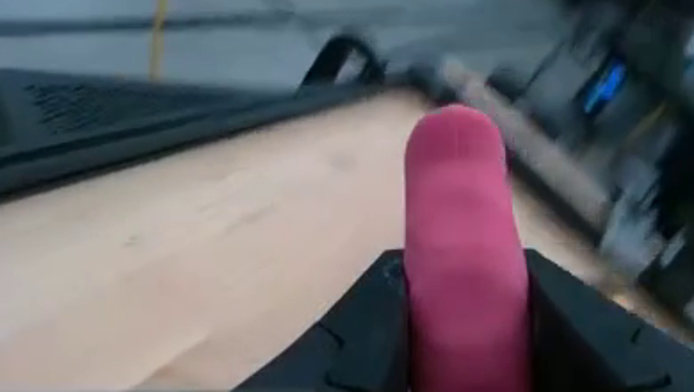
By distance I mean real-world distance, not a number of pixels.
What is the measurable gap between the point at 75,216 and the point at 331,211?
0.579 ft

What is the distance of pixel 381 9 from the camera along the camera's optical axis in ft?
11.954

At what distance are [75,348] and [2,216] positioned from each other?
0.261 feet

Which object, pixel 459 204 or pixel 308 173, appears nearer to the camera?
pixel 459 204

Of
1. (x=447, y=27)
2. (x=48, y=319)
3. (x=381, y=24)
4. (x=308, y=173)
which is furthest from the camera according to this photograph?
(x=447, y=27)

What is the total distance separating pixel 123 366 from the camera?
276 millimetres

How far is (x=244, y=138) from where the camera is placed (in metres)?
0.444

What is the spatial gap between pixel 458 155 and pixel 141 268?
0.840 ft

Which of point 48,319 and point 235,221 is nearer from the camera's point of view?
point 48,319

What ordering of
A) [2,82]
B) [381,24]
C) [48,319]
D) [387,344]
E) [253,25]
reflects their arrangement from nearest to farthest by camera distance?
[387,344]
[48,319]
[2,82]
[253,25]
[381,24]

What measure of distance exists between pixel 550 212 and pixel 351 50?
0.942ft

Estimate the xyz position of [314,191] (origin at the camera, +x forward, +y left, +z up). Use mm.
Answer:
(441, 23, 4)

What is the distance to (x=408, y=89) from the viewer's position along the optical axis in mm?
667

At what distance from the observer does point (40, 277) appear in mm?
286

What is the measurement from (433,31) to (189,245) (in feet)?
12.240

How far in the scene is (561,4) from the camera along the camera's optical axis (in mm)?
4258

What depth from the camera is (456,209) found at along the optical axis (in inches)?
3.74

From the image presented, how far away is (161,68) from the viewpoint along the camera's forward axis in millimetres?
2092

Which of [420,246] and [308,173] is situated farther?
[308,173]

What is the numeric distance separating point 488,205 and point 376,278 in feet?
0.074

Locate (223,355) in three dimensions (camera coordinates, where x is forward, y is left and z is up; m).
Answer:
(0.306, 0.062, -0.081)

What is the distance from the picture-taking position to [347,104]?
22.35 inches

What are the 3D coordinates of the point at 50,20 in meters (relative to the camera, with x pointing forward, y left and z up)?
(1.931, 0.952, 0.570)
